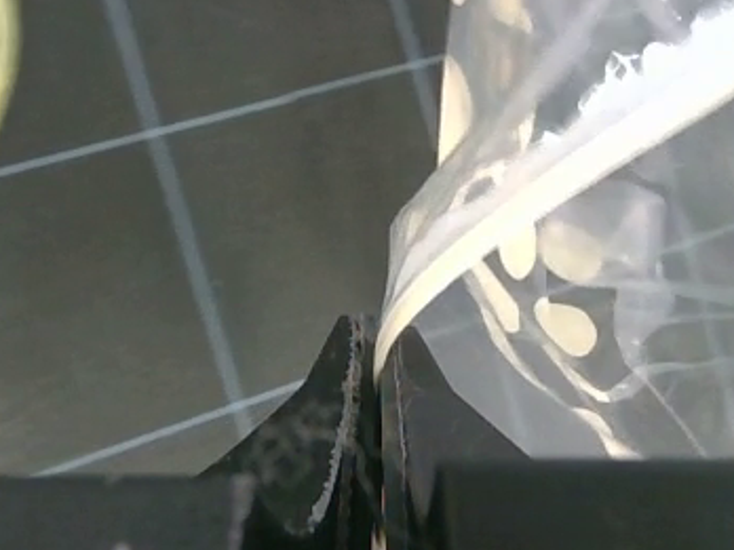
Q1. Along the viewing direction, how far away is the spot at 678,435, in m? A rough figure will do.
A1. 0.38 m

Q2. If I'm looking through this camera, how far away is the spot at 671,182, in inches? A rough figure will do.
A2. 15 in

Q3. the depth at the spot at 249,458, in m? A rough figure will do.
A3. 0.09 m

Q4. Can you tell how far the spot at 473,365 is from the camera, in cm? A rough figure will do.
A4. 36 cm

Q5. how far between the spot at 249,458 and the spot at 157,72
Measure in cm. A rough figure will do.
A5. 25 cm

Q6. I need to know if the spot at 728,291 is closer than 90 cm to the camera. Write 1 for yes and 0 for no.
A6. 1

